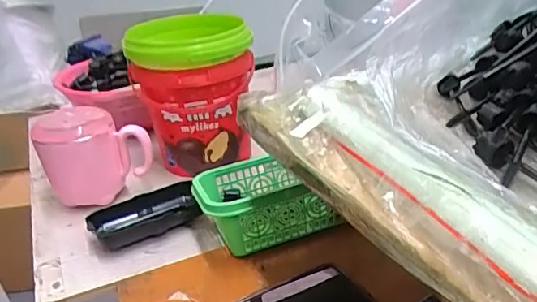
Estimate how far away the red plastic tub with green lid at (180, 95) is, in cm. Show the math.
Opposite edges: (188, 14), (188, 177)
Physical span ≈ 19.0 cm
Apparent span = 177 - 14 = 163 px
Focal length ≈ 490 px
Distance = focal length * physical span / apparent span = 490 * 19.0 / 163 = 57.1 cm
